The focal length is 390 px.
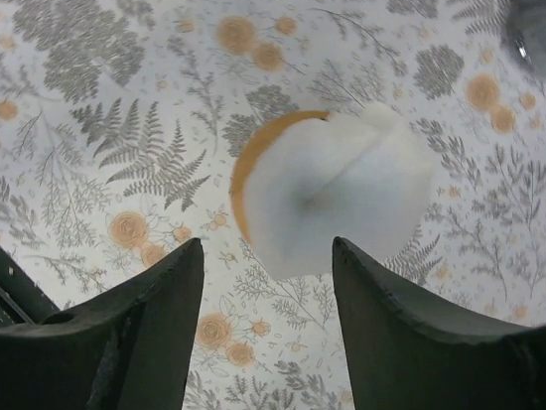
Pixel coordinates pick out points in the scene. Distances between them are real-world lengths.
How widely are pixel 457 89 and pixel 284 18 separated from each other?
0.21 m

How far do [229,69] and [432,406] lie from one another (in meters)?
0.40

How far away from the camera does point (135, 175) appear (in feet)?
1.36

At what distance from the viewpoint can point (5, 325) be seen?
16.40 inches

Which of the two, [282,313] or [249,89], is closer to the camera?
[249,89]

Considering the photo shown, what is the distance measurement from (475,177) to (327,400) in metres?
0.32

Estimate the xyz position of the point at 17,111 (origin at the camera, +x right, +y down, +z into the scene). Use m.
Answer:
(-0.264, -0.097, 0.394)

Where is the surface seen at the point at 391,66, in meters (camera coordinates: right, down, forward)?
(0.132, -0.155, 0.429)

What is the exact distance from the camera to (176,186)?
41.9cm

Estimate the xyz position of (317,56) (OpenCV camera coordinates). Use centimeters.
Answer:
(4.8, -16.2, 42.0)

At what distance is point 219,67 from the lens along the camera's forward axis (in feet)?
1.35

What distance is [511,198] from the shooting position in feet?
1.52

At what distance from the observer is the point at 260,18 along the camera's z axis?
1.341 feet

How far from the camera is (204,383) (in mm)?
448

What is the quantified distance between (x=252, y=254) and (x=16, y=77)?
1.010ft

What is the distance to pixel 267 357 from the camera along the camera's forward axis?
452mm

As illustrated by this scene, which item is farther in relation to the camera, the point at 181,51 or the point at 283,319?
the point at 283,319

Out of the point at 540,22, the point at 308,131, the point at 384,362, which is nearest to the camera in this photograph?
the point at 384,362

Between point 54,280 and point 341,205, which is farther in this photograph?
point 54,280

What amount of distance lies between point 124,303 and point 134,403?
0.02 metres

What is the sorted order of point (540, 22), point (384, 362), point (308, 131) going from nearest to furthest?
1. point (384, 362)
2. point (308, 131)
3. point (540, 22)

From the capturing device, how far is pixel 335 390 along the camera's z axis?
46.6cm

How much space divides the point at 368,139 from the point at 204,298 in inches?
11.53
